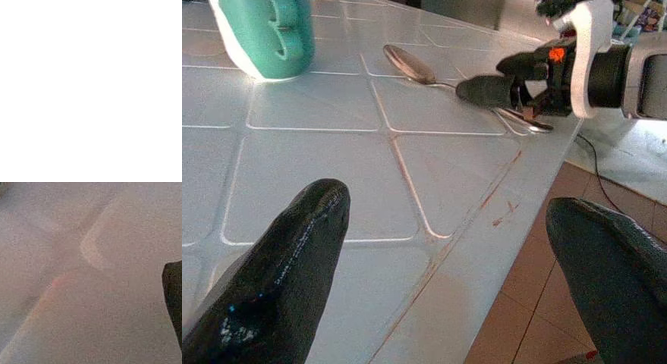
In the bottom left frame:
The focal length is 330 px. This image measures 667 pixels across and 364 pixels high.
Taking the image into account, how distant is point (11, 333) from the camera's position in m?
0.10

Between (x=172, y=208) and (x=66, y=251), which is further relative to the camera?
(x=172, y=208)

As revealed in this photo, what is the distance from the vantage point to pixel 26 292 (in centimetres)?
10.8

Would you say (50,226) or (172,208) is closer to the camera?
(50,226)

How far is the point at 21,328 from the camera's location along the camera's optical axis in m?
0.10

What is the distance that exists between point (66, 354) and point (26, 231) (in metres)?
0.05

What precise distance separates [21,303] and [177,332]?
0.05 metres

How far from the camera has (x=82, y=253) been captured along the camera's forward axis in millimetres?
124

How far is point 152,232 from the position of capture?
14.0 cm

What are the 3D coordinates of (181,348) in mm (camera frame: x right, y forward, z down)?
(24, 96, 20)

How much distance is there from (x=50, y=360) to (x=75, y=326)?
0.01m

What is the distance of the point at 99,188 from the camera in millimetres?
147

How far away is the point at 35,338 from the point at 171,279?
0.04 meters

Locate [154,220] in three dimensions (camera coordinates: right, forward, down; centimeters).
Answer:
(2.6, 14.5, -2.3)

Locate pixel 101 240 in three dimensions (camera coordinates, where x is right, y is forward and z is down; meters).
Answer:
(0.004, 0.131, -0.013)

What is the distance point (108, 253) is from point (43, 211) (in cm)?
3.1

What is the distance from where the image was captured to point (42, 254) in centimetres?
11.9

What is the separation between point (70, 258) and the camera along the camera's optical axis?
0.12 meters

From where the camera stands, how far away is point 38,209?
0.13m
